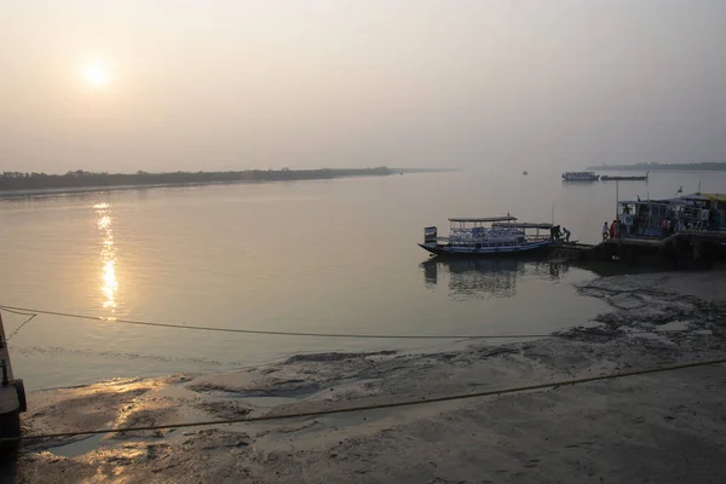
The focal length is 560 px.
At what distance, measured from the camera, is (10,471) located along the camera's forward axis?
8.92 meters

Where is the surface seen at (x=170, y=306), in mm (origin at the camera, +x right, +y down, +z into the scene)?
(-8034, 2695, 23453)

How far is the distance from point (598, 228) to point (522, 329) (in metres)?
37.7

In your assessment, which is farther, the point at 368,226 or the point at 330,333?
the point at 368,226

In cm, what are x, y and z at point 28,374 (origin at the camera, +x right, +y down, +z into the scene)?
(-896, 355, 1509)

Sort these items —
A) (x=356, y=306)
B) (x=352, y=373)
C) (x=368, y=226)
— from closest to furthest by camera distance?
1. (x=352, y=373)
2. (x=356, y=306)
3. (x=368, y=226)

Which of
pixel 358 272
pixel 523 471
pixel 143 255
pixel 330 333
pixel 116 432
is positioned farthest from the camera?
pixel 143 255

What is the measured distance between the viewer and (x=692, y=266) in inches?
1124

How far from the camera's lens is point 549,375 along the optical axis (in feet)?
41.3

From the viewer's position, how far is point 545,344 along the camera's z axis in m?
15.4

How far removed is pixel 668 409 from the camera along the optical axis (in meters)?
10.2

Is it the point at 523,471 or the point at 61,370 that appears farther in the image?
the point at 61,370

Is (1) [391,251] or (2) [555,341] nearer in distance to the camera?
(2) [555,341]

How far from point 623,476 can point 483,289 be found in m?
19.0

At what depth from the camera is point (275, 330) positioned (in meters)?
19.2

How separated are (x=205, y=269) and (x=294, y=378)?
20.4 metres

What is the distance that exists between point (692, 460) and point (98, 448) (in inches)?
379

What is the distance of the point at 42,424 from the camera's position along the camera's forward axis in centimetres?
1088

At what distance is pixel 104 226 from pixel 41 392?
50.9 metres

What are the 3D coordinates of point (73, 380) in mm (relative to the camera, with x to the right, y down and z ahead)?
(-7462, 3568, 14508)

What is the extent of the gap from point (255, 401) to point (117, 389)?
3626 millimetres

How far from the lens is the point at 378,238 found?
4666 cm

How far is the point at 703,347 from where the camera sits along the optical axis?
46.8ft
